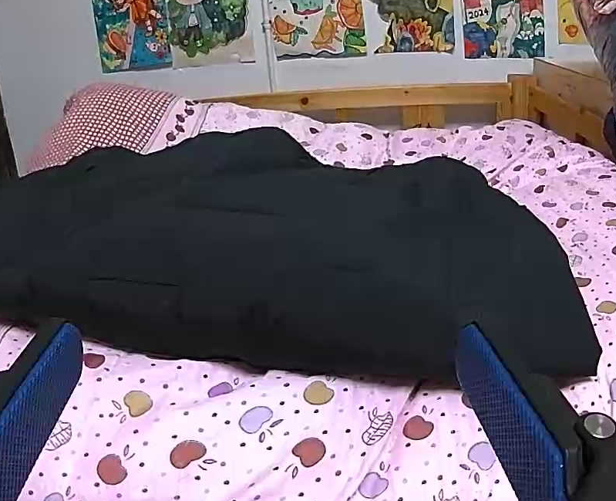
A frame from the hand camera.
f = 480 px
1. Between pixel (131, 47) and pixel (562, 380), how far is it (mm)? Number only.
1406
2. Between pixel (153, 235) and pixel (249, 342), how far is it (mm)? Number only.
96
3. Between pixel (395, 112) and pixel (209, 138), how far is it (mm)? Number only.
893
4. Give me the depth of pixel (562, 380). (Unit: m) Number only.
0.293
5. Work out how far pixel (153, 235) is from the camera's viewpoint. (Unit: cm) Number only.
30.9
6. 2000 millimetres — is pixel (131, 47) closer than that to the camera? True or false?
true
